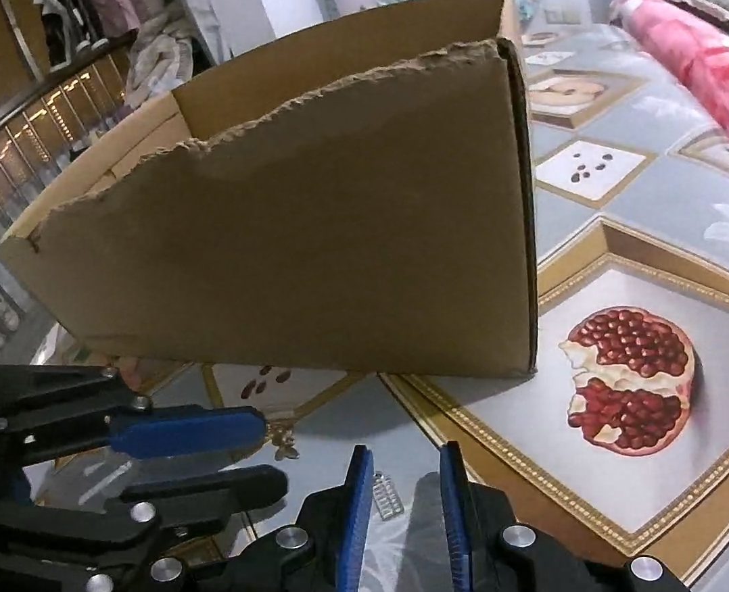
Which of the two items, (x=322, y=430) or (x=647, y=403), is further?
(x=322, y=430)

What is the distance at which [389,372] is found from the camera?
160mm

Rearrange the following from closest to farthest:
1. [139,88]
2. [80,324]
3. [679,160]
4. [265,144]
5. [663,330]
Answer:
[265,144]
[663,330]
[679,160]
[80,324]
[139,88]

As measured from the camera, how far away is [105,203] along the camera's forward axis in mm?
123

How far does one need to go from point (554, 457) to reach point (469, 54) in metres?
0.116

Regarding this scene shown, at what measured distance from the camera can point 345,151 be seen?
0.091 m

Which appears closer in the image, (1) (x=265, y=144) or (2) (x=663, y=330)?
(1) (x=265, y=144)

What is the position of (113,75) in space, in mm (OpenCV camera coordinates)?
(-1688, -1525, 2114)

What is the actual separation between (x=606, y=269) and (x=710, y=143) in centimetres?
14.1

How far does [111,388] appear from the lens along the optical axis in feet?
0.458

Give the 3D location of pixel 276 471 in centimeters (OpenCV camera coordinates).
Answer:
(-2.9, 5.5, 12.3)

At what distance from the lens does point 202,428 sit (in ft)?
0.454

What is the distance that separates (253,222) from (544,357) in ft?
0.362

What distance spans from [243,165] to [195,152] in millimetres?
15

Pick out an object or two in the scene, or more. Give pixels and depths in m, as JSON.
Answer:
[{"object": "gold charm", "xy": [285, 447], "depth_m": 0.153}]

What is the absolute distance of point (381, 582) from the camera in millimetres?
105

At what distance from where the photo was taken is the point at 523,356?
0.430 feet

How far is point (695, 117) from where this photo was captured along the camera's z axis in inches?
8.11
